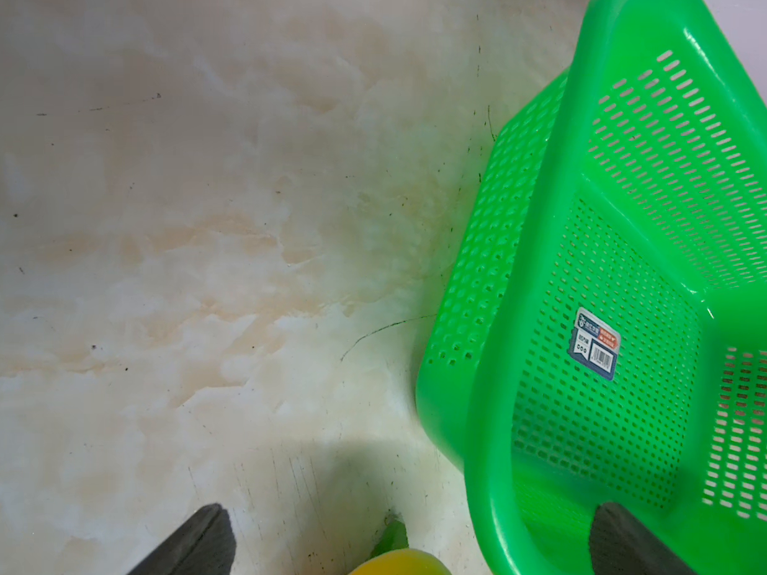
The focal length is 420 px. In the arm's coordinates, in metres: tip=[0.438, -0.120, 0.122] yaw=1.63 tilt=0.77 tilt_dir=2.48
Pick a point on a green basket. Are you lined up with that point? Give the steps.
Green basket: pixel (639, 362)
Where the gripper would land if lowered straight down: (276, 435)
Gap right in the picture ≈ 0.281 m
Gap up in the picture ≈ 0.018 m
Picture right, in the arm's axes = (cos(yaw), sin(yaw)) = (cos(1.63), sin(1.63)) = (-0.059, 0.998)
Picture up, in the arm's axes = (-sin(yaw), cos(yaw)) = (-0.998, -0.059)
Move = gap right × picture right + gap up × picture up = 0.281 × (-0.059, 0.998) + 0.018 × (-0.998, -0.059) = (-0.035, 0.279) m
Target = tip + move = (0.438, -0.120) + (-0.035, 0.279) = (0.403, 0.159) m
Length of the move = √((-0.035)² + 0.279²) = 0.281 m
Lined up (within 0.02 m)? 0.281 ≥ 0.02, so no
